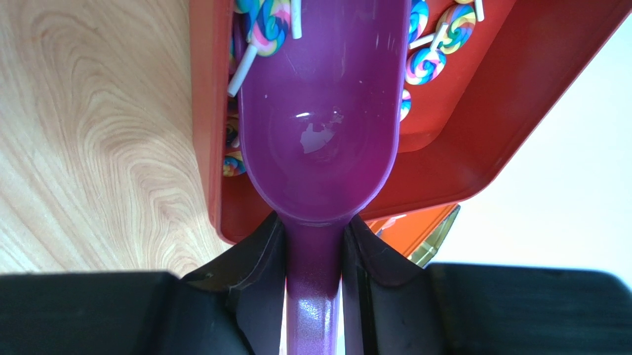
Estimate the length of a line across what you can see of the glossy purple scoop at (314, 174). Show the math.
Physical span: about 4.8 cm
Endpoints: (246, 168), (385, 181)
Span in the image = sqrt((385 - 246)^2 + (181 - 168)^2) = 140 px
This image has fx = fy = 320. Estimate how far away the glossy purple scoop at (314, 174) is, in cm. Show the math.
Distance from the camera = focal length * physical span / span in the image = 320 * 4.8 / 140 = 11.0 cm
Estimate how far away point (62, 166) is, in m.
0.136
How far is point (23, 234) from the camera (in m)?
0.142
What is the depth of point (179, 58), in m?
0.143
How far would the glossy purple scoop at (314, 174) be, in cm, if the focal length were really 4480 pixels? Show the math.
Distance from the camera = focal length * physical span / span in the image = 4480 * 4.8 / 140 = 153.6 cm
